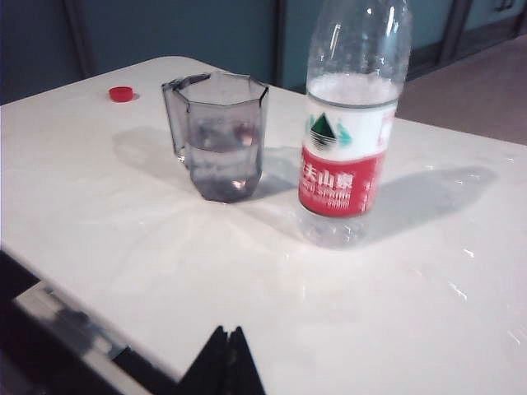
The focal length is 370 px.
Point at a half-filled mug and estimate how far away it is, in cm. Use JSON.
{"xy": [221, 136], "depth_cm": 31.0}
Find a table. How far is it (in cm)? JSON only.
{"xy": [395, 313], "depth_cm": 26.4}
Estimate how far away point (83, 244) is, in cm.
31.3
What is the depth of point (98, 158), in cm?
42.3
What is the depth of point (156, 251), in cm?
30.8
